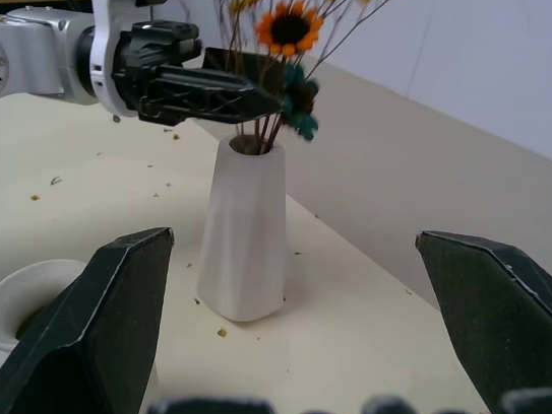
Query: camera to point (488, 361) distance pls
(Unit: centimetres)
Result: 7.6
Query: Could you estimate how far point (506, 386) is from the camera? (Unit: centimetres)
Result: 7.1
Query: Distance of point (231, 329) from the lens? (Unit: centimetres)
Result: 31.6
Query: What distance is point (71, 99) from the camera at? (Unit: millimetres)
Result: 264
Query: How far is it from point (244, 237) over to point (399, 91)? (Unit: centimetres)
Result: 57.5
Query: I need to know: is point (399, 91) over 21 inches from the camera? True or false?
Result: True.
